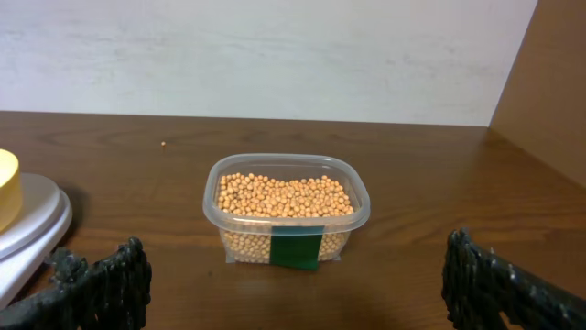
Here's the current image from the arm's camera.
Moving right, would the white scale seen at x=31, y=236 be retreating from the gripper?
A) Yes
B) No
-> B) No
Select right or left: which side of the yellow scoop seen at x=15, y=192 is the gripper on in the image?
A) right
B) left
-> A) right
